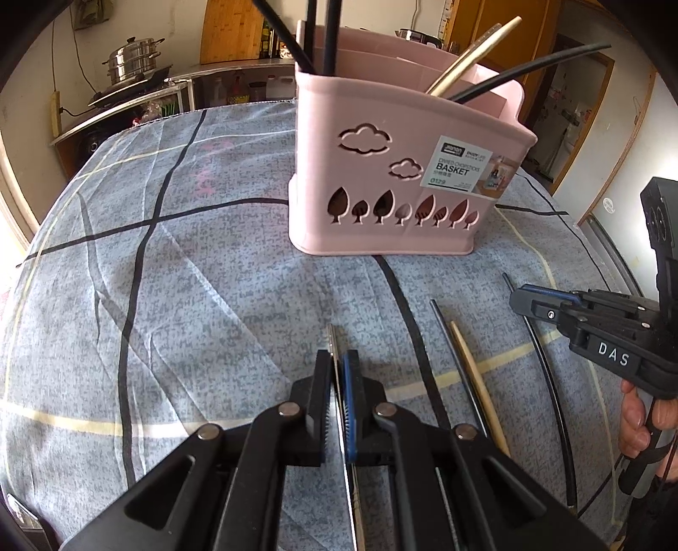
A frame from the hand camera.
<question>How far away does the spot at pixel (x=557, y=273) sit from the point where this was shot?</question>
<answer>0.193 meters.</answer>
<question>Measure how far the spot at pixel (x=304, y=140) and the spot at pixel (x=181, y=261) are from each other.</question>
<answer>About 0.106 meters apart.</answer>
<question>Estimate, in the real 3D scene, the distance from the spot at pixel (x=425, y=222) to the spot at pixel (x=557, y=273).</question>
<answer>approx 0.171 meters</answer>
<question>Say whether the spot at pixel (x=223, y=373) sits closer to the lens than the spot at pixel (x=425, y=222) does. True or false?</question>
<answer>true</answer>
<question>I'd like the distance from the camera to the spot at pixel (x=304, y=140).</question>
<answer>Its depth is about 0.113 meters.</answer>
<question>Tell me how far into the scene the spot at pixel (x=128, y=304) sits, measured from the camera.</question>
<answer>I'd say 0.124 meters.</answer>
